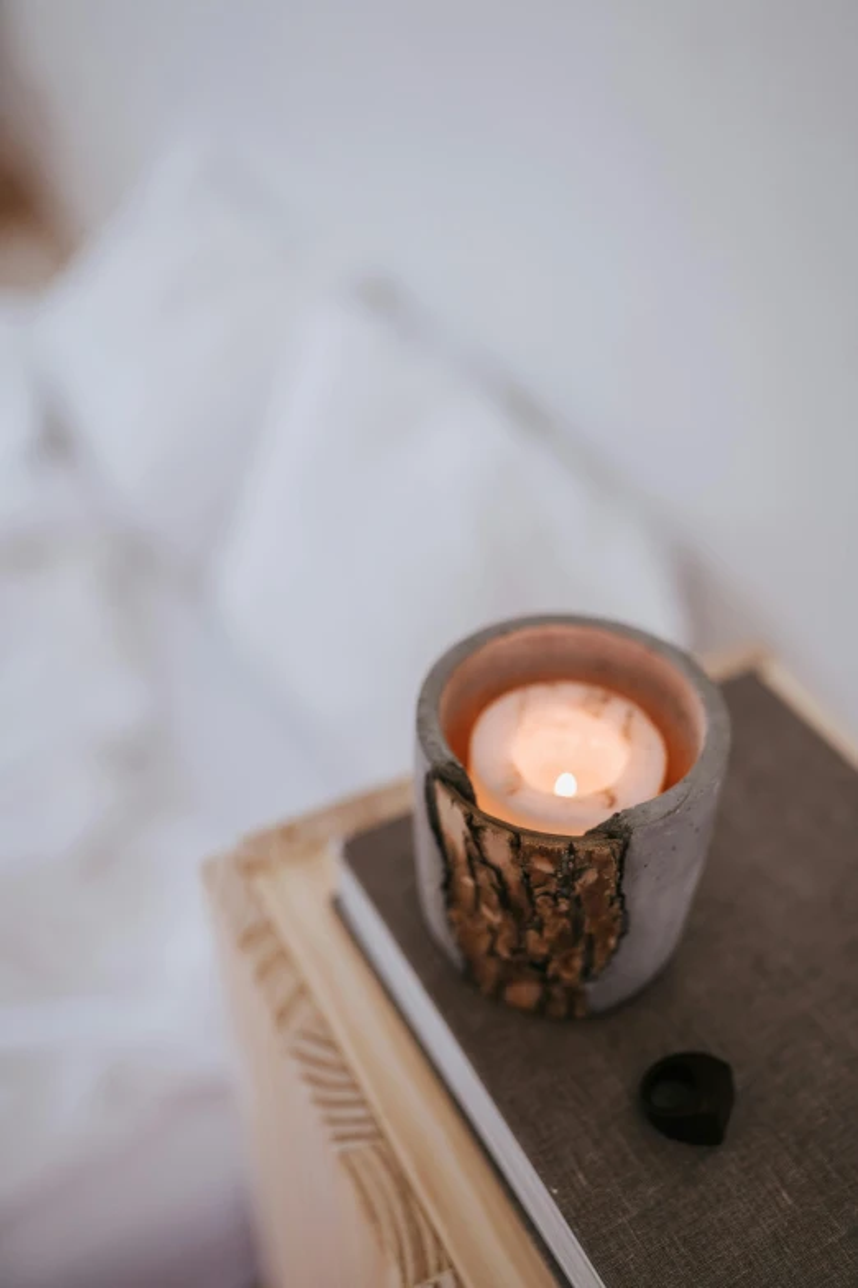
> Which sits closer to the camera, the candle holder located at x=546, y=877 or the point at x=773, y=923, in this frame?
the candle holder located at x=546, y=877
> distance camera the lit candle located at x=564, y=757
35.4 cm
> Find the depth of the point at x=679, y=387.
52.9 cm
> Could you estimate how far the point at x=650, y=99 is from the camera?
49.3 cm
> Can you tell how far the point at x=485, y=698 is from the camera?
36.9 cm
